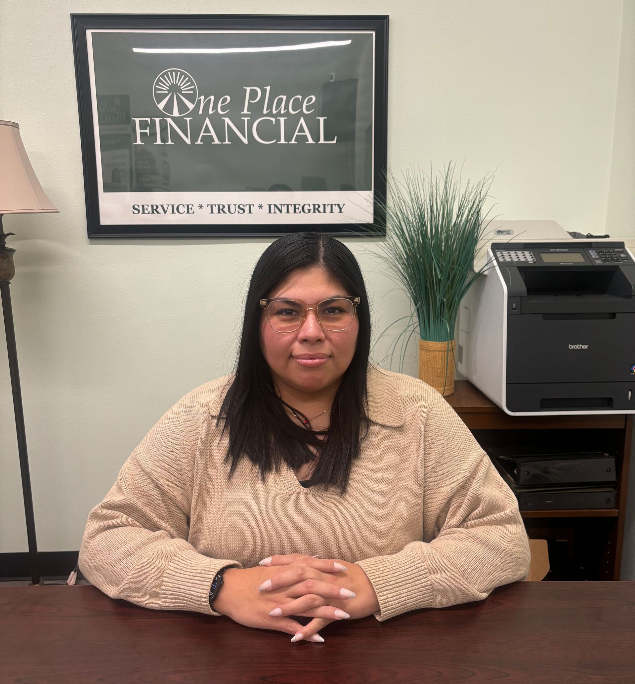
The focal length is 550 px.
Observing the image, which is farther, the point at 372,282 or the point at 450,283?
the point at 372,282

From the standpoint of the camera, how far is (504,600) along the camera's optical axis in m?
0.90

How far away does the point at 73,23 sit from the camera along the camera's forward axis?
201 cm

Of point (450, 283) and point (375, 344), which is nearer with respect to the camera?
point (450, 283)

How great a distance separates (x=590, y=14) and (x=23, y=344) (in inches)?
101

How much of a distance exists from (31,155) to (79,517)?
1499mm

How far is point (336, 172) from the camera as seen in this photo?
2.15m

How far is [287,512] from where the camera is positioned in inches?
42.4

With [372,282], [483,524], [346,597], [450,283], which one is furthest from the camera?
[372,282]

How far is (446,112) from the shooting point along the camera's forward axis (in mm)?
2135

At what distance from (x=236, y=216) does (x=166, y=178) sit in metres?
0.30

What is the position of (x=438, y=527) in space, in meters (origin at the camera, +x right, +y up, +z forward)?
(0.26, -0.39, 1.16)

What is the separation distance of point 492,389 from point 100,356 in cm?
155

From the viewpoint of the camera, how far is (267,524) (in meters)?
1.08

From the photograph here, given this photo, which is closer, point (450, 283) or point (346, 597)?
point (346, 597)

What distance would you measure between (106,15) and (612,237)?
2.09 m

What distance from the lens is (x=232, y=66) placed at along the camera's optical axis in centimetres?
206

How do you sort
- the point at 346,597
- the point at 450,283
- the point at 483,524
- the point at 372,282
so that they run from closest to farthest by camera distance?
the point at 346,597 → the point at 483,524 → the point at 450,283 → the point at 372,282

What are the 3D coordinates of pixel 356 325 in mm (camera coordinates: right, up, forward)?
(82, 35, 1148)

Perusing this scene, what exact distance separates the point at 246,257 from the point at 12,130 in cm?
91

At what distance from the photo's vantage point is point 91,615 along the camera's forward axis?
85 centimetres

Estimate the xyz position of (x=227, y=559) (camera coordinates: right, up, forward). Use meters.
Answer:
(-0.18, -0.42, 1.06)

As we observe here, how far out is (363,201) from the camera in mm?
2174
